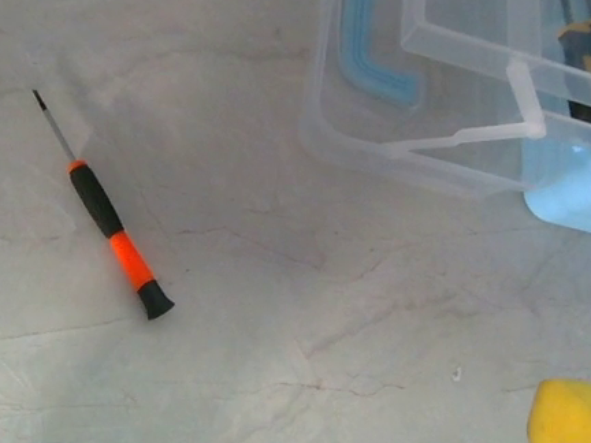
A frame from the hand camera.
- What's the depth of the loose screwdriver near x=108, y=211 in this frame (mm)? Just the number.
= 280
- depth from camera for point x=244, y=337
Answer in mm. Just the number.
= 294
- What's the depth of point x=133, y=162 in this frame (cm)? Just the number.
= 30.2
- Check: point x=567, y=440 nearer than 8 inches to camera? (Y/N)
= Y
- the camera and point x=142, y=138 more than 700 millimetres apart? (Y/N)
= N
